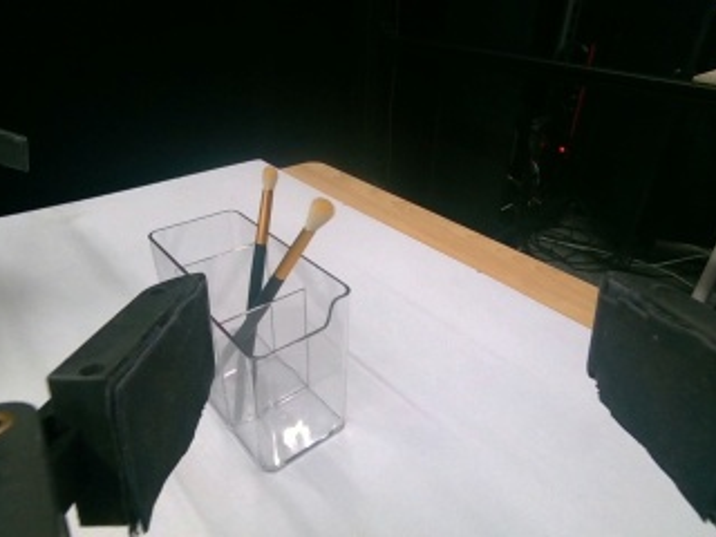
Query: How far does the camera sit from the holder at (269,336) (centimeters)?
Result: Close to 28.0 centimeters.
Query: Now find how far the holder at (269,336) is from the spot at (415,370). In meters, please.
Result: 0.120 meters or so.
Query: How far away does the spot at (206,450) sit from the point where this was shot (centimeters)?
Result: The depth is 28.5 centimeters.
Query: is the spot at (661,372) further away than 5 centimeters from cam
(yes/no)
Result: Yes
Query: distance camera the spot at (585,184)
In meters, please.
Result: Approximately 1.979 meters.
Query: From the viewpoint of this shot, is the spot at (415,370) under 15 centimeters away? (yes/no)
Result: No
